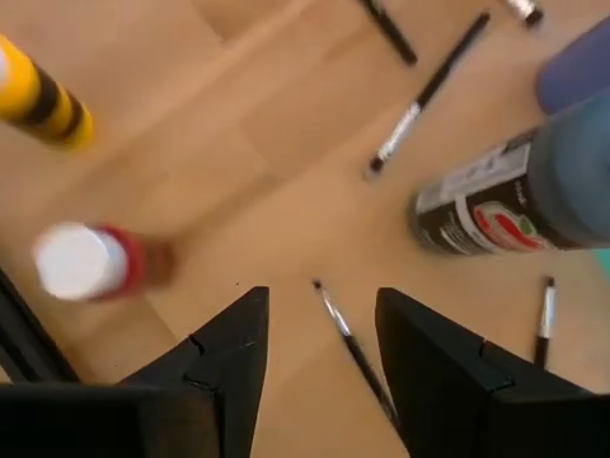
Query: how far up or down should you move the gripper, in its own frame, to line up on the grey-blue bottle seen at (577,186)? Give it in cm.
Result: Up 2.8 cm.
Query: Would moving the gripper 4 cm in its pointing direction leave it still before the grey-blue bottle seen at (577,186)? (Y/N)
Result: N.
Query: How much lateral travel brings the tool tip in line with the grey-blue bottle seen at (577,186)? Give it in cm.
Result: Right 7.6 cm.
